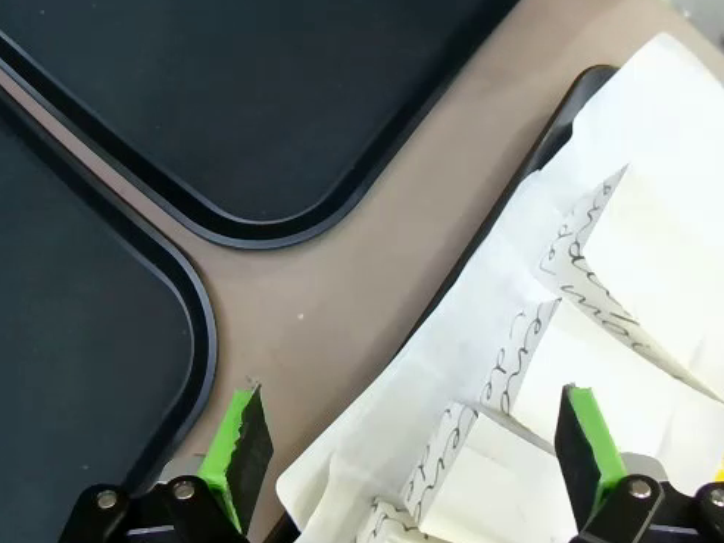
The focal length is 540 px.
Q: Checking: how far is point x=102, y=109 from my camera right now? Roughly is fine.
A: 28 cm.
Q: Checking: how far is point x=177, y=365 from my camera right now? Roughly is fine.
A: 25 cm.
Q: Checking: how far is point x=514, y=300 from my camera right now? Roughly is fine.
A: 24 cm.
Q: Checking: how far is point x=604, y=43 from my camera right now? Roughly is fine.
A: 26 cm.
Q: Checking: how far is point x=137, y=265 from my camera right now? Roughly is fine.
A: 26 cm.
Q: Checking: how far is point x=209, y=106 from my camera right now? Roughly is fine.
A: 27 cm.
